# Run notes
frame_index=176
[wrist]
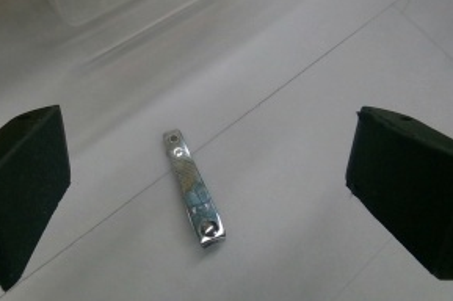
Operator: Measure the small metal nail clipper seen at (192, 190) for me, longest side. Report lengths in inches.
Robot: 2.3 inches
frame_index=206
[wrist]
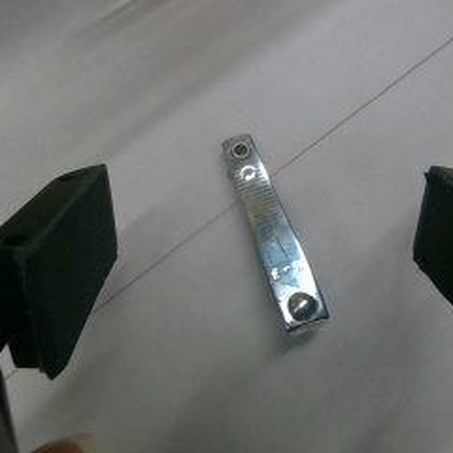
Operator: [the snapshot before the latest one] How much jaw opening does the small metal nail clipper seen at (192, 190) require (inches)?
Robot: 0.5 inches
